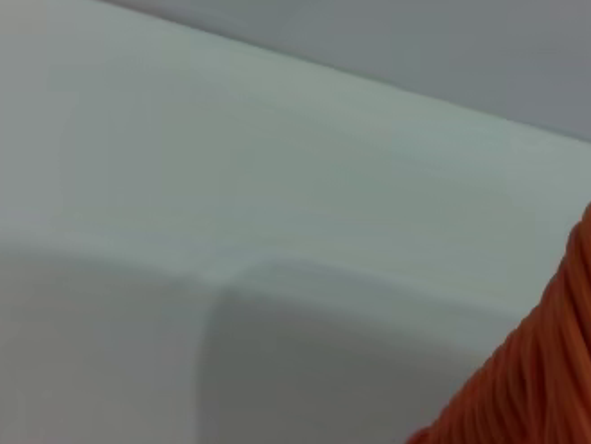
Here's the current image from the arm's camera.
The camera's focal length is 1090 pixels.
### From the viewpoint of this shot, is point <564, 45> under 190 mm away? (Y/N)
N

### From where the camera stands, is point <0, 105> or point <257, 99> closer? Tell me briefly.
Of point <257, 99> and point <0, 105>, the one nearer the lens is point <0, 105>.

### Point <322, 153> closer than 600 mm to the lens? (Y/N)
Y

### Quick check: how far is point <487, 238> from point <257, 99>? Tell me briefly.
The distance from point <487, 238> to point <257, 99> is 91 mm.

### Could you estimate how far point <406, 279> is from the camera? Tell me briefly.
Point <406, 279> is at a depth of 341 mm.

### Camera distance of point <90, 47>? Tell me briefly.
The distance between the lens and point <90, 47> is 327 mm.

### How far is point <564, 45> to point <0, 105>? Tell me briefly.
The real-world distance between point <564, 45> and point <0, 105> is approximately 196 mm.

